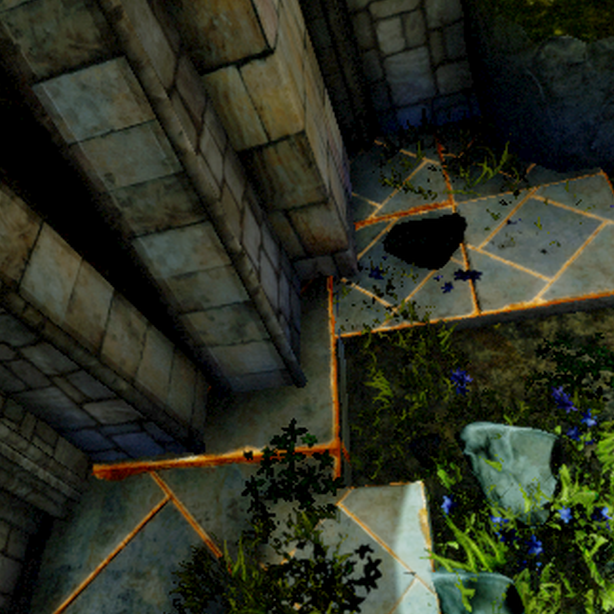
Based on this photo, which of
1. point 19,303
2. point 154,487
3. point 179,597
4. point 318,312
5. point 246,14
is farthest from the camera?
point 318,312

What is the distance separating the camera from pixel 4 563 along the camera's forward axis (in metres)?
4.09

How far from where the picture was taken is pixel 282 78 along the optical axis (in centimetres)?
364

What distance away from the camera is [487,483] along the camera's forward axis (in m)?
3.94

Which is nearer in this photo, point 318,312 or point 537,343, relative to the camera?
point 537,343

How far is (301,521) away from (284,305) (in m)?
1.51

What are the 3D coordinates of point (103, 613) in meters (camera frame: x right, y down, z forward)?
(-1.37, 2.01, 4.07)

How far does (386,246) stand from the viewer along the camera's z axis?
5240 millimetres

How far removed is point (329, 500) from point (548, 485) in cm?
130

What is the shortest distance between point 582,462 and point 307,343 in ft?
6.51

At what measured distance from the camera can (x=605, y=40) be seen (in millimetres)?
4425

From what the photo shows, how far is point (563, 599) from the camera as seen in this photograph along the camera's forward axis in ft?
12.1

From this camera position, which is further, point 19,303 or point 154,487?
point 154,487

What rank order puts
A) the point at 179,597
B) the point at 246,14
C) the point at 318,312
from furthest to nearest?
the point at 318,312
the point at 179,597
the point at 246,14

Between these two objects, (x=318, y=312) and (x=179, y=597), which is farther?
(x=318, y=312)

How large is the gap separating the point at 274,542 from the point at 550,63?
386 cm

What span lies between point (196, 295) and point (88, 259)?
2.41 feet

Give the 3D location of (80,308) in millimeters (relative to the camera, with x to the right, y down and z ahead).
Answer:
(-1395, 5, 3594)

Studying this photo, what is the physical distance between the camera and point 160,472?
14.9 ft

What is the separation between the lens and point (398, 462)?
4355 millimetres

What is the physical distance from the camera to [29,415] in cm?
410

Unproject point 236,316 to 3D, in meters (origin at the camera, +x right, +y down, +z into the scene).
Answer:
(-0.50, 0.05, 4.11)

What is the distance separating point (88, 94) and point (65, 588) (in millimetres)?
3362
